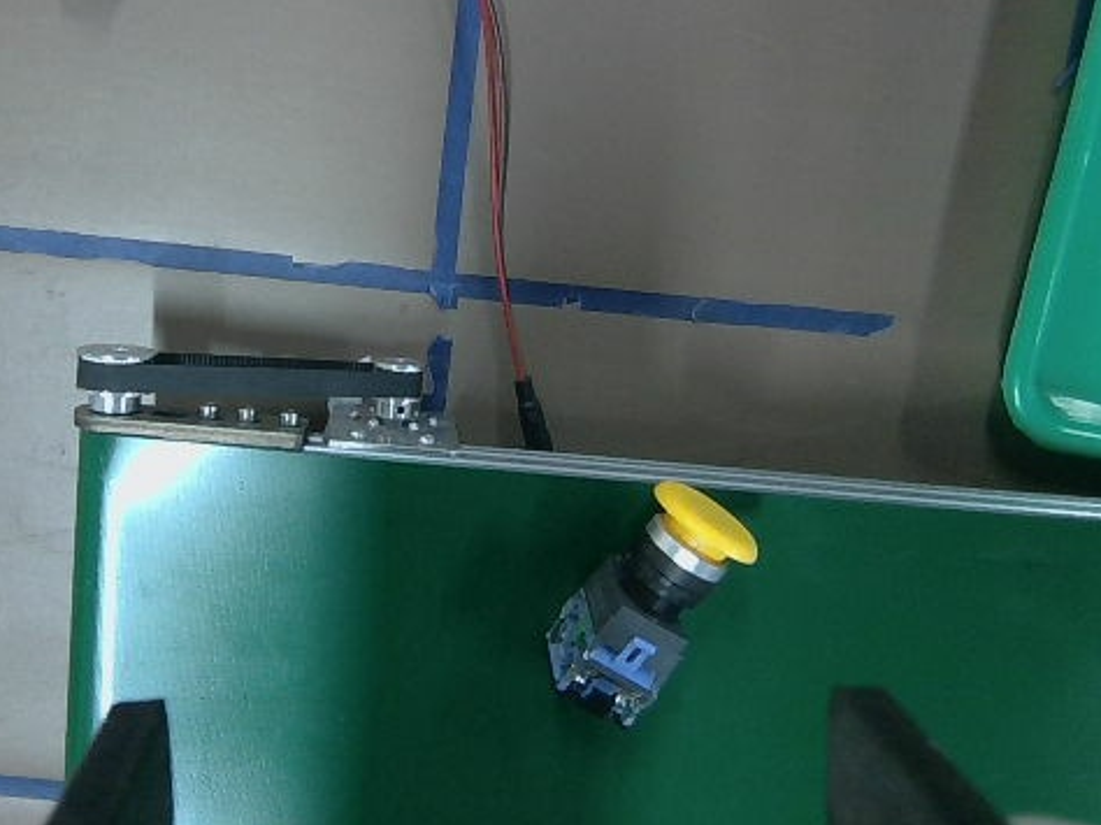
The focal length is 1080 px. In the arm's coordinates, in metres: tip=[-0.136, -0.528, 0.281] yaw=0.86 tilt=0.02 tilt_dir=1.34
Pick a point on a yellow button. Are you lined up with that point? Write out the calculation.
Yellow button: at (695, 519)
Going straight down, the gripper lands at: (430, 403)
Error right in the picture ~ 0.081 m
Error up in the picture ~ -0.022 m
Picture right, in the arm's axes = (cos(yaw), sin(yaw)) = (cos(0.86), sin(0.86)) = (0.652, 0.758)
Picture up, in the arm's axes = (-sin(yaw), cos(yaw)) = (-0.758, 0.652)
Move = error right * picture right + error up * picture up = 0.081 * (0.652, 0.758) + (-0.022) * (-0.758, 0.652) = (0.069, 0.047) m
Goal = tip + move = (-0.136, -0.528) + (0.069, 0.047) = (-0.067, -0.481) m
Distance to move = sqrt(0.069**2 + 0.047**2) = 0.083 m
Lined up (within 0.02 m)? 0.083 >= 0.02, so no
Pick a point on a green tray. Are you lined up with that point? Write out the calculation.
Green tray: at (1074, 372)
Going straight down, the gripper lands at: (430, 403)
Error right in the picture ~ 0.264 m
Error up in the picture ~ 0.007 m
Picture right, in the arm's axes = (cos(yaw), sin(yaw)) = (cos(0.86), sin(0.86)) = (0.652, 0.758)
Picture up, in the arm's axes = (-sin(yaw), cos(yaw)) = (-0.758, 0.652)
Move = error right * picture right + error up * picture up = 0.264 * (0.652, 0.758) + 0.007 * (-0.758, 0.652) = (0.167, 0.205) m
Goal = tip + move = (-0.136, -0.528) + (0.167, 0.205) = (0.031, -0.323) m
Distance to move = sqrt(0.167**2 + 0.205**2) = 0.264 m
Lined up (within 0.02 m)? 0.264 >= 0.02, so no
